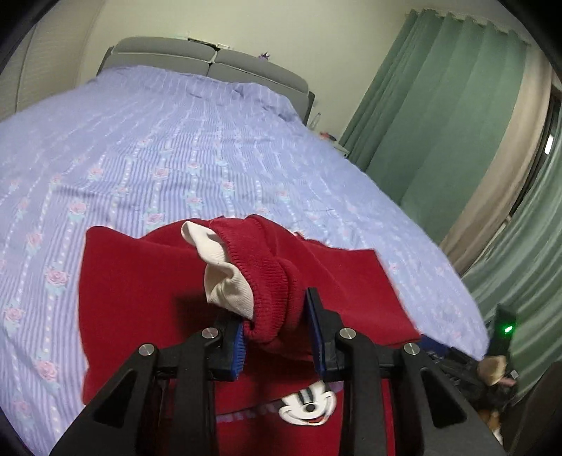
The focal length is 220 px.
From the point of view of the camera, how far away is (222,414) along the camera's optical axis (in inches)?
4.51

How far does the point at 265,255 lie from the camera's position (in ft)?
0.352

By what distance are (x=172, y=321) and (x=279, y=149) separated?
0.526m

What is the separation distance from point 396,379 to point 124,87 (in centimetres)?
121.6

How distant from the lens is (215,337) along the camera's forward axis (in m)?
0.075

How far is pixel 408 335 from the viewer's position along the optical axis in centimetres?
20.5

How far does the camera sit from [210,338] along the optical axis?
7.4cm

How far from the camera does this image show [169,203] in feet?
0.773

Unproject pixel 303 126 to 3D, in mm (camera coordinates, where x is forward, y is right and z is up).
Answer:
(1201, 158, 695)

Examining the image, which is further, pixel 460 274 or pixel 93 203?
pixel 460 274

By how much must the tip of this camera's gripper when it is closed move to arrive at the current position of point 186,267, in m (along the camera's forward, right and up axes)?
(0.038, -0.076, 0.010)

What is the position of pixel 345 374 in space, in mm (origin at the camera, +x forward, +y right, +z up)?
(64, 24, -49)

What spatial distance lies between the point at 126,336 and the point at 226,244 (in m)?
0.103

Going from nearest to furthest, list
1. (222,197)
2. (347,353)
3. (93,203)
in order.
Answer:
(347,353)
(93,203)
(222,197)

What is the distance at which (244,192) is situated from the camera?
322 mm

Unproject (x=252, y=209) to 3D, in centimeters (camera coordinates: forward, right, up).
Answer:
(30.2, -3.7, 4.1)

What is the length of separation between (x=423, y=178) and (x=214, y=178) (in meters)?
1.536

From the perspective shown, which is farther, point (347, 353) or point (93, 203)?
point (93, 203)

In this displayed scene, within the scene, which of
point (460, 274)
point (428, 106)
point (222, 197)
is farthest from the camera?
point (428, 106)

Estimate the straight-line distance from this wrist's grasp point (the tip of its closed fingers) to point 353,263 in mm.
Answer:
184

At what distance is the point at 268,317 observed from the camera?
0.316 ft

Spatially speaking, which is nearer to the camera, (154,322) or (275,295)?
(275,295)

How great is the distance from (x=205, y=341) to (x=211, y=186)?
26.2cm

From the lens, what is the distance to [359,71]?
1.613 meters

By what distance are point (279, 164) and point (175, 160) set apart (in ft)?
0.796

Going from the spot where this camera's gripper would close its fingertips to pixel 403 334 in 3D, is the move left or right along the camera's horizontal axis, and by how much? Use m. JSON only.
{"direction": "right", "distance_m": 0.147}

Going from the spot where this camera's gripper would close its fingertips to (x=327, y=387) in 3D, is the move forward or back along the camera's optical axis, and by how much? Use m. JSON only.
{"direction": "forward", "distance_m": 0.034}
